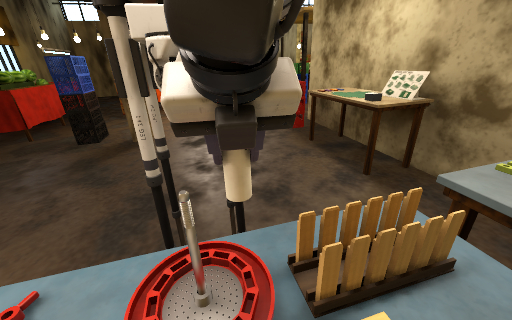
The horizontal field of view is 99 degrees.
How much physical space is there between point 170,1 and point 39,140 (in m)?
5.766

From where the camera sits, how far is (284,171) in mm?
2622

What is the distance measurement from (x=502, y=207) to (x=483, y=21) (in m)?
2.110

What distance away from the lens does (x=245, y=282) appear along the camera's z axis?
40.9 centimetres

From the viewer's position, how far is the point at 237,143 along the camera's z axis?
186 millimetres

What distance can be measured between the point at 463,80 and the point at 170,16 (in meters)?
2.761

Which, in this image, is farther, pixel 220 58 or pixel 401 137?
pixel 401 137

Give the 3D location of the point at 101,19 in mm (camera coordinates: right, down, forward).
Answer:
(-2196, -1997, 3150)

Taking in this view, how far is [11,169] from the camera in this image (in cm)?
299.6

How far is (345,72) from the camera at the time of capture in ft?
11.496

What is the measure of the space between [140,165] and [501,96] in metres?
3.735

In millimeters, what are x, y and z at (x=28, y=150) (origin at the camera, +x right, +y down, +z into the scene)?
(-3791, -158, 3693)

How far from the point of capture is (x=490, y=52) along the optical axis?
179.5 centimetres

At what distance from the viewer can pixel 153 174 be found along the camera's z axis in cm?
82.2

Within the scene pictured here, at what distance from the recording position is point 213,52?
12.8 cm

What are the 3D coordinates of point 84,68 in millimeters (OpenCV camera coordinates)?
(-2914, -1555, 3766)

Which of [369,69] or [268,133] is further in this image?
[268,133]

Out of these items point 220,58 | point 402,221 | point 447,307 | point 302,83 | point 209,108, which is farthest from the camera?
point 302,83

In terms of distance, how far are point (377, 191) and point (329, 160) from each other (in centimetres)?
79.8

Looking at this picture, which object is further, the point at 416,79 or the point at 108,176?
the point at 108,176

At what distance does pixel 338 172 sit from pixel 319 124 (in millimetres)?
2117

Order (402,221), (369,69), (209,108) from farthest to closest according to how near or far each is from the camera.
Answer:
(369,69)
(402,221)
(209,108)

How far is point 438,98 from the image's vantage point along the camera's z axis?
2.227 m
